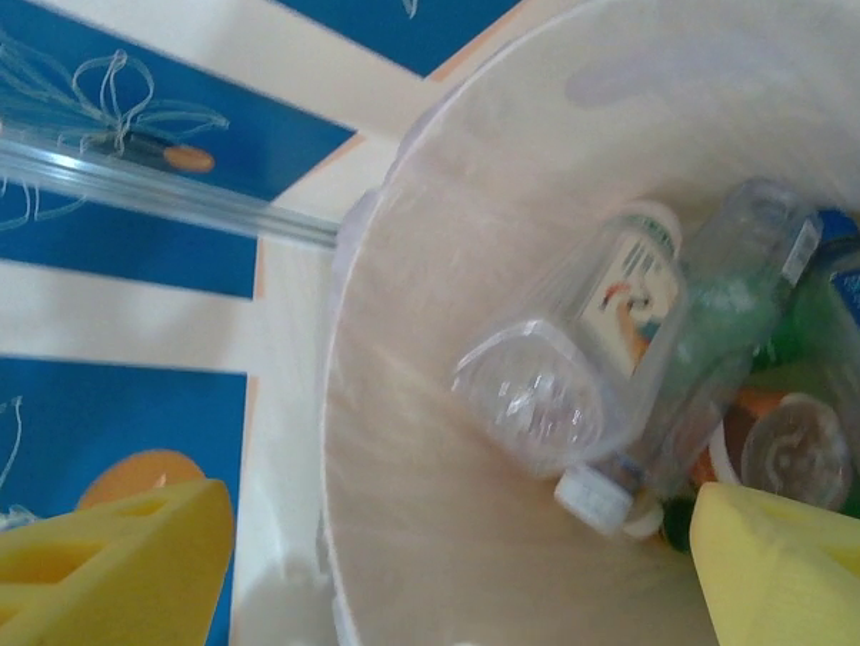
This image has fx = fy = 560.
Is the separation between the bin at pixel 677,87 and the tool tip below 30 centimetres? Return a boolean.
true
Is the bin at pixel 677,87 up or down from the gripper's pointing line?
up
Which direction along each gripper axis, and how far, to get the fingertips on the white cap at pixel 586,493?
5.5 centimetres right, 10.8 centimetres down, 11.2 centimetres forward
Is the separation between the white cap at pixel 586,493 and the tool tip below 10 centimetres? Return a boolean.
false
